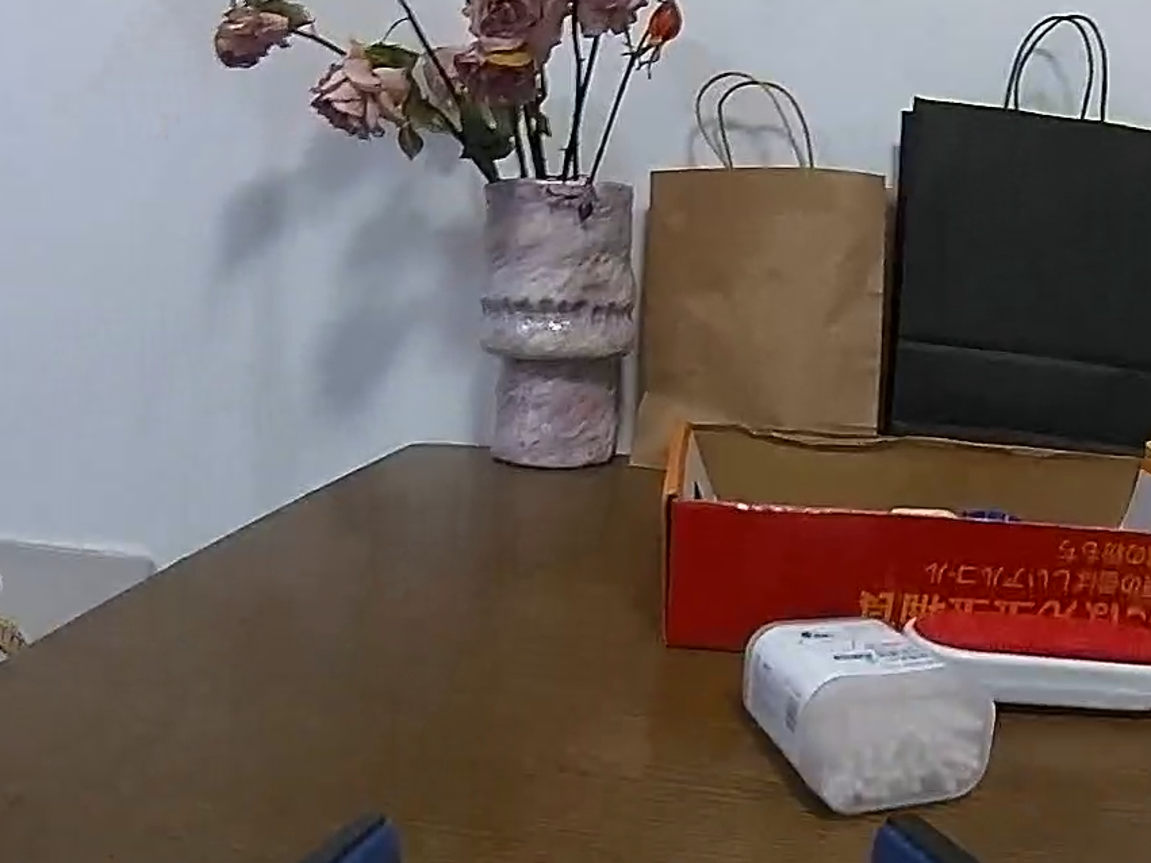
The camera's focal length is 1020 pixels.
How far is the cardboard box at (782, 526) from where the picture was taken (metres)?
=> 0.44 metres.
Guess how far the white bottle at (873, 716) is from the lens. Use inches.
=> 13 inches.
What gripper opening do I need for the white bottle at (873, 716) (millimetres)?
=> 85 millimetres.
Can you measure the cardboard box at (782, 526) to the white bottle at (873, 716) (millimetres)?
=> 136 millimetres.
